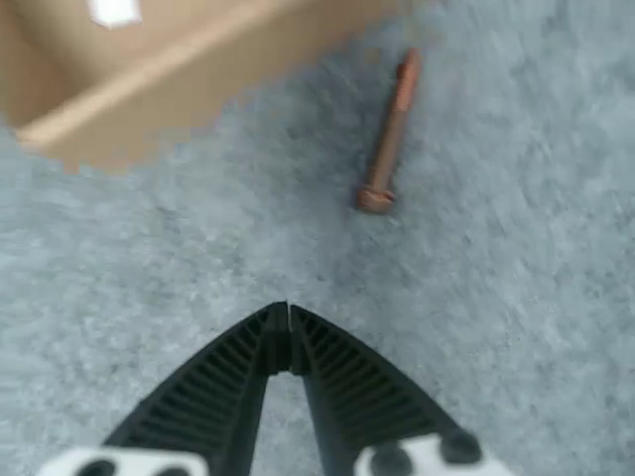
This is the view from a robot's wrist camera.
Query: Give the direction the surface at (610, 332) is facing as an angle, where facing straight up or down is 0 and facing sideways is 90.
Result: 0°
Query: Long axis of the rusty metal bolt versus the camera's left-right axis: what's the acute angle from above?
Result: 77°
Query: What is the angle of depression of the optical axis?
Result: 89°
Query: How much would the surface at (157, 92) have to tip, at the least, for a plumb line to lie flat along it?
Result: 0°
